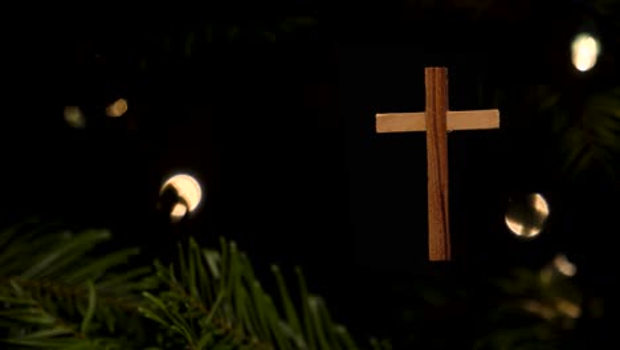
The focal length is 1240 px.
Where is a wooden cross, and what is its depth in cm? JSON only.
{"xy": [437, 150], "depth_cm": 52.9}
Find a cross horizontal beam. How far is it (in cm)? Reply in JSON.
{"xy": [452, 121], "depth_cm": 52.0}
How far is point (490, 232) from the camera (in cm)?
55.4
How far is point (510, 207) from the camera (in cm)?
56.6
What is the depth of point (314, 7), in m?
0.544
